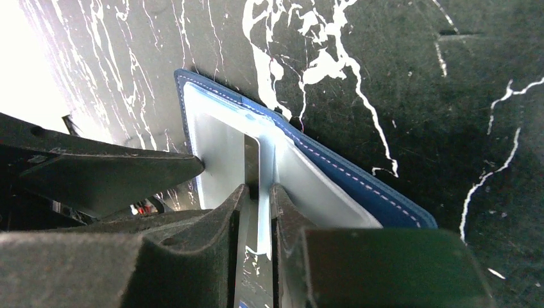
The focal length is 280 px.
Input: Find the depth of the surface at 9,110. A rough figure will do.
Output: In camera coordinates, the surface at 9,110 has a depth of 21 inches.
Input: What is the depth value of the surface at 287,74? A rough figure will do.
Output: Relative to the camera, the surface at 287,74 sits at a depth of 5 inches.
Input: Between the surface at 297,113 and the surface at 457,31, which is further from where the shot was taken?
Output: Given the surface at 457,31 and the surface at 297,113, the farther one from the lens is the surface at 297,113.
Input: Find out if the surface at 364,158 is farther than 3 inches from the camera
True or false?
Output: True
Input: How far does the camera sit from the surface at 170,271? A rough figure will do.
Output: The surface at 170,271 has a depth from the camera of 2 inches.
